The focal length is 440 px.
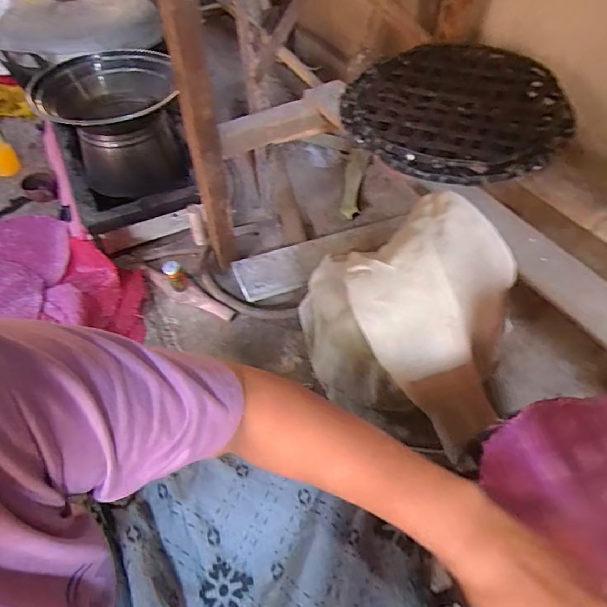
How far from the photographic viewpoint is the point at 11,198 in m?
1.224

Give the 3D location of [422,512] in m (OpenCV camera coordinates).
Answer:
(0.083, 0.145, 0.302)

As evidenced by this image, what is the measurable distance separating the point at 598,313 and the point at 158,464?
0.582 metres

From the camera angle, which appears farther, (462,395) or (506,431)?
(462,395)

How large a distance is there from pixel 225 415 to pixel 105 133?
84.0 cm

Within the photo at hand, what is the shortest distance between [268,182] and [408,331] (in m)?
0.749

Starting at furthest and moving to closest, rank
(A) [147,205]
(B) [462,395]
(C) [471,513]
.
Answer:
(A) [147,205] → (B) [462,395] → (C) [471,513]

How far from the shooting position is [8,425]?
19.0cm

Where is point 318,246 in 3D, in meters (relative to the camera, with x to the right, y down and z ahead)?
(0.038, -0.146, 1.119)

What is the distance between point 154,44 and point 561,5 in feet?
3.108

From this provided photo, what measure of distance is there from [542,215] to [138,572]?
108.0 centimetres

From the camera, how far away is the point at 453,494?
0.303 m

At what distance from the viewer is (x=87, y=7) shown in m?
1.123

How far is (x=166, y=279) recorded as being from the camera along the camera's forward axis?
1037 millimetres

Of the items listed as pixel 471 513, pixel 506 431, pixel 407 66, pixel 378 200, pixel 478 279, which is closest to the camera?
pixel 471 513

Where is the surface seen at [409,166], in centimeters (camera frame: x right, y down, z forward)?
(17.7, -22.8, 72.9)

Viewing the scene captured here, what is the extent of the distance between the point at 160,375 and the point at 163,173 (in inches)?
34.31

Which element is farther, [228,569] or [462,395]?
[462,395]

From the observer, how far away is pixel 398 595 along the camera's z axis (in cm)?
41.0

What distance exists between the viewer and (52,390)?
0.211 m

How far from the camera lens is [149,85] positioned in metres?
1.067

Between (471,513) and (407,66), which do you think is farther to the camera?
(407,66)

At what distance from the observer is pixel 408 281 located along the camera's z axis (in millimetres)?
556
